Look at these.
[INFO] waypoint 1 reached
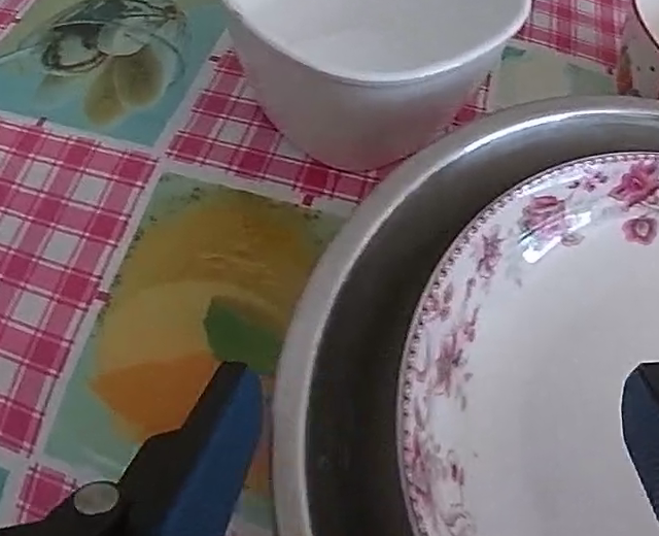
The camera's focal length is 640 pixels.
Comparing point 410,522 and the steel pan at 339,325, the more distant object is the steel pan at 339,325.
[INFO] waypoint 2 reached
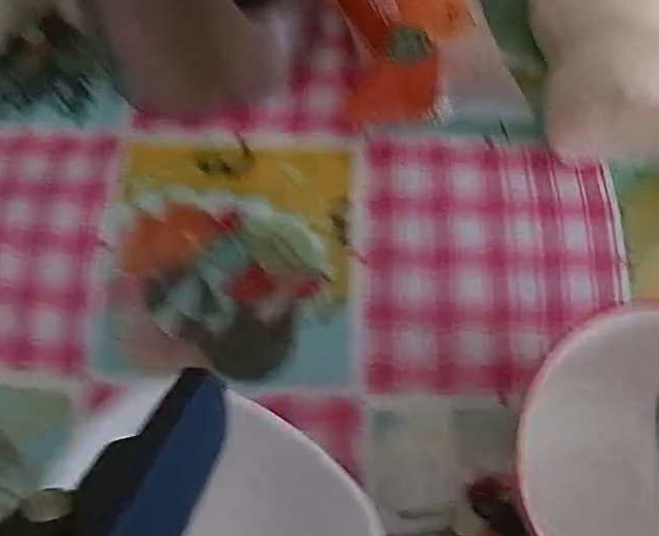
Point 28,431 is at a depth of 25.7 centimetres.
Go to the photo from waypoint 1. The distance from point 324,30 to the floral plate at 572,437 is 20.8 centimetres.
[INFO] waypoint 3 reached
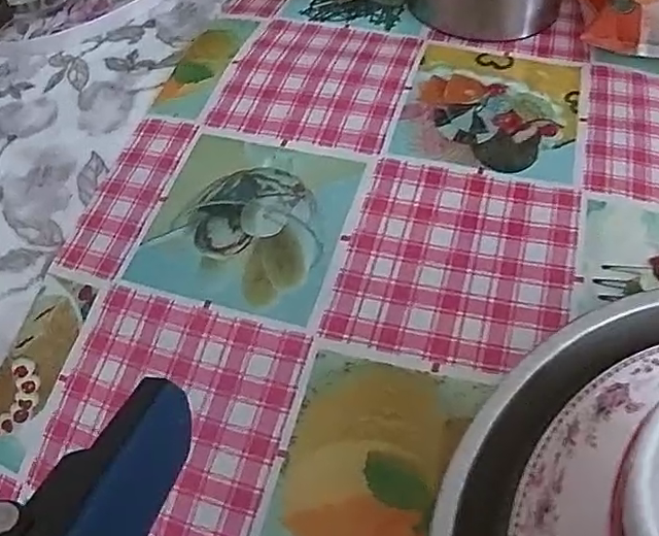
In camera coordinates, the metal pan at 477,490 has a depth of 21.4 centimetres.
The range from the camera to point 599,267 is 31.8 centimetres.
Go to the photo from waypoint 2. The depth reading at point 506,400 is 26.5 centimetres.
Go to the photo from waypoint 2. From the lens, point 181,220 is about 29.1 centimetres away.
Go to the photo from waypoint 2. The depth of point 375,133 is 30.6 centimetres.
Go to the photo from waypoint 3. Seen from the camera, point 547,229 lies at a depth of 33.6 centimetres.
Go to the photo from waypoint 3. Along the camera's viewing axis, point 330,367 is 30.7 centimetres out.
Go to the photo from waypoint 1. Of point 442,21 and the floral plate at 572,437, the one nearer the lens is the floral plate at 572,437.
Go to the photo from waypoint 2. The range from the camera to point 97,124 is 30.8 centimetres.
